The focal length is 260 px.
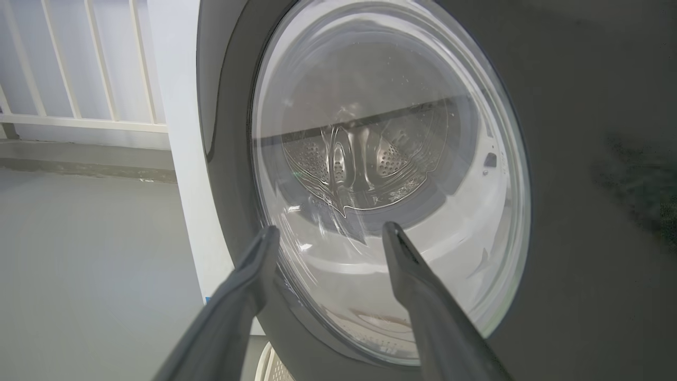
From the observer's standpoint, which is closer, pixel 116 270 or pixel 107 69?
pixel 116 270

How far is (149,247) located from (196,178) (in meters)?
0.548

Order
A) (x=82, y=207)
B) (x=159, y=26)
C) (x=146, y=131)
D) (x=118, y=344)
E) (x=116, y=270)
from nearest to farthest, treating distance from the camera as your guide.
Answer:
(x=159, y=26), (x=118, y=344), (x=116, y=270), (x=82, y=207), (x=146, y=131)

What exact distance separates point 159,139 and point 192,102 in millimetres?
1148

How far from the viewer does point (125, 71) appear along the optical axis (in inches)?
41.17

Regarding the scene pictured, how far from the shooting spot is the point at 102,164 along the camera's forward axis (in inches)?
43.61

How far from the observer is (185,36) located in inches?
11.82

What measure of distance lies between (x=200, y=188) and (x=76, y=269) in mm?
587

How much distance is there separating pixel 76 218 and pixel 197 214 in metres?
0.782

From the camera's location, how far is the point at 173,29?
296 mm

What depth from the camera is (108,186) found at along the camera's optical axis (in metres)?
1.038

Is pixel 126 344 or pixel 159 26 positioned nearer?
pixel 159 26

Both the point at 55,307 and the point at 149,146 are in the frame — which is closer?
the point at 55,307

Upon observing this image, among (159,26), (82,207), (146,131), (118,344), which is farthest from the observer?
(146,131)

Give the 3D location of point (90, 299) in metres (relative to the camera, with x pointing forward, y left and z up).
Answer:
(0.583, 0.573, -0.269)

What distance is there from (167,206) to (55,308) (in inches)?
17.88

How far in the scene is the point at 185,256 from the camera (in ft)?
2.416

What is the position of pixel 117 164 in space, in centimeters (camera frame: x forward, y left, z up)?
(111.5, 95.5, 8.4)

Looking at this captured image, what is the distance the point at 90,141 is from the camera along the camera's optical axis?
48.82 inches

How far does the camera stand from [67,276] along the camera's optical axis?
0.630m

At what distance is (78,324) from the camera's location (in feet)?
1.725

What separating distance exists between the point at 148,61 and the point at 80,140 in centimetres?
61.3

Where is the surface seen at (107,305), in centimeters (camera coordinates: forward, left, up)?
(57.7, 52.7, -27.7)
